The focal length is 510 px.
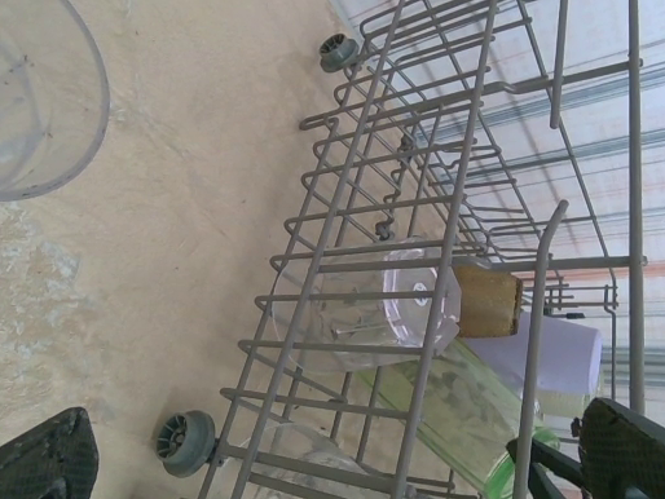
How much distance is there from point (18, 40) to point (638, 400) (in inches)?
10.80

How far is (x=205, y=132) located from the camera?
33.7 cm

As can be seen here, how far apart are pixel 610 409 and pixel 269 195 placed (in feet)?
1.054

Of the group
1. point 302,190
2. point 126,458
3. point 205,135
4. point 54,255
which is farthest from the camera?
point 302,190

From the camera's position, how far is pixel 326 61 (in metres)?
0.433

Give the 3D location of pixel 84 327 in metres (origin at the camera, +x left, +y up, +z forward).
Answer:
(0.128, -0.040, 0.258)

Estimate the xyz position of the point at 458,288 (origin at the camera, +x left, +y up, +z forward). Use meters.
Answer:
(-0.076, -0.024, 0.305)

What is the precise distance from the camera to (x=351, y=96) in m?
0.482

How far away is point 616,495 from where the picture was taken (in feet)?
0.266

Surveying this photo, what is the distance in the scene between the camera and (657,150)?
0.575m

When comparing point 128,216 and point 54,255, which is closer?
point 54,255

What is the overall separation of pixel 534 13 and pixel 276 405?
429 millimetres

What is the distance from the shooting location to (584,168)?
24.66 inches

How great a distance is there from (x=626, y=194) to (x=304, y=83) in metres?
0.458

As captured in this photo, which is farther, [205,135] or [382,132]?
[382,132]

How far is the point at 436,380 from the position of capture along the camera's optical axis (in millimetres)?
360

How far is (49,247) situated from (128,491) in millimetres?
137

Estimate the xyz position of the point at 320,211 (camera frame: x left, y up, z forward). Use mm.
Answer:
(11, 32, 430)

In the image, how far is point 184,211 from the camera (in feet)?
1.040

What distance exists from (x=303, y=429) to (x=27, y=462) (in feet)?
0.944

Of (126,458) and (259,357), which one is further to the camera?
(259,357)

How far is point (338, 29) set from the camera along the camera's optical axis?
48.4cm

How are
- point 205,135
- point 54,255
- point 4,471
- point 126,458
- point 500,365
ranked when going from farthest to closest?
point 500,365
point 205,135
point 126,458
point 54,255
point 4,471
